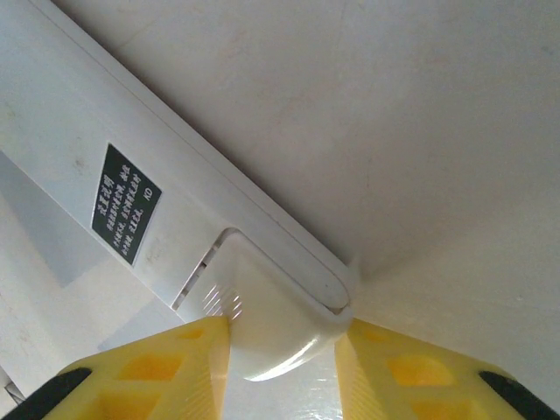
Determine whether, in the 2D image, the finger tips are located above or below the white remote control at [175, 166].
below
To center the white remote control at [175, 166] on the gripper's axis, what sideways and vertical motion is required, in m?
left: 0.026; up: 0.045
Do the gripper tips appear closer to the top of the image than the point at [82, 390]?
yes
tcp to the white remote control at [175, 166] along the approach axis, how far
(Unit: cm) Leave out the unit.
0.7
